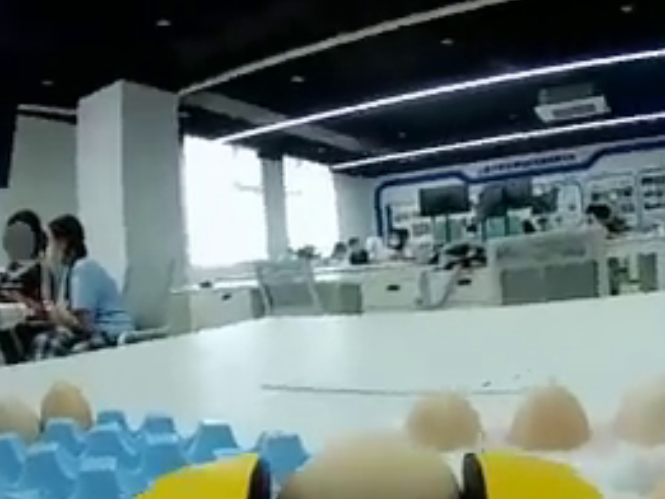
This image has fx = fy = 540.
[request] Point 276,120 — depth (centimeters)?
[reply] roughly 550.9 centimeters
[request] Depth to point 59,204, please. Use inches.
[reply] roughly 190.5 inches
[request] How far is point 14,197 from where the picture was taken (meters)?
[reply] roughly 4.451 meters
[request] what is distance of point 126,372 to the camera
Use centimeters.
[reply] roughly 67.2 centimeters
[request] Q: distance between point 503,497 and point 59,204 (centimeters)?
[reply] roughly 550.4 centimeters
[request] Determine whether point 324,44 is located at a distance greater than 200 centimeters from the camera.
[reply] yes
